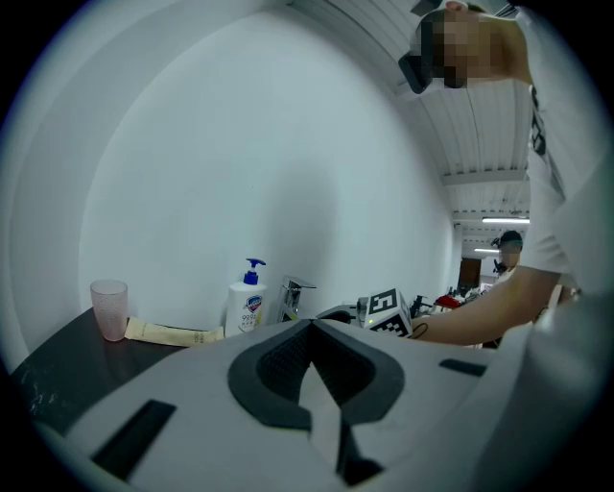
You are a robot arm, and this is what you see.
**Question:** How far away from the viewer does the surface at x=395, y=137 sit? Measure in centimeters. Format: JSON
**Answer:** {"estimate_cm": 80.2}

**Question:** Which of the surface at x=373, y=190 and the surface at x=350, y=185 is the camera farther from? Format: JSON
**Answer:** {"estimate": "surface at x=373, y=190"}

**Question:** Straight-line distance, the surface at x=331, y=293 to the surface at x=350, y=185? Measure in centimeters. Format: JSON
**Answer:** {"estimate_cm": 42.6}

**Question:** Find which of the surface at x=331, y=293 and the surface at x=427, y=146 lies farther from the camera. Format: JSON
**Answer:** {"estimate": "surface at x=427, y=146"}

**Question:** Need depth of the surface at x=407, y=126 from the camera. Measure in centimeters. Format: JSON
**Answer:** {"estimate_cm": 97.5}

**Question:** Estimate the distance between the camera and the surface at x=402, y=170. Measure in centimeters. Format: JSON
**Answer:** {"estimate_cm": 83.0}

